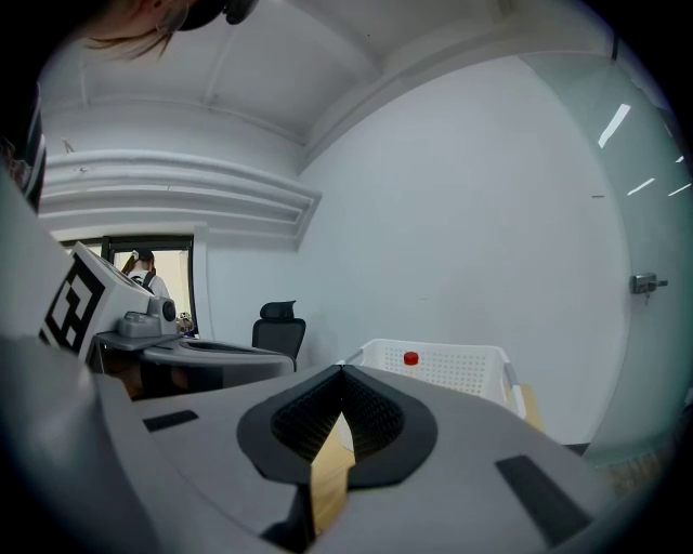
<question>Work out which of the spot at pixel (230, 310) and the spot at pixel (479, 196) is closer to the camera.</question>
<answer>That would be the spot at pixel (479, 196).</answer>
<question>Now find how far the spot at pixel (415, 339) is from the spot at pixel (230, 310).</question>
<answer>I get 150.2 centimeters.</answer>
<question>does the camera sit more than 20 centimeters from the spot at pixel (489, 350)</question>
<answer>Yes.</answer>
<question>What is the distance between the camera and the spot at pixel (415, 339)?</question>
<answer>93.4 centimeters from the camera.</answer>
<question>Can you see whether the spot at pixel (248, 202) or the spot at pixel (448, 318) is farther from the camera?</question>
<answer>I'd go with the spot at pixel (248, 202).</answer>
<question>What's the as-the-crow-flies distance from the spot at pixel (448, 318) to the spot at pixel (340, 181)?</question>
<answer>About 133.0 centimeters apart.</answer>
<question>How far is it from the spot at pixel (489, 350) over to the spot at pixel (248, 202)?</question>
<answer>~190.3 centimeters</answer>
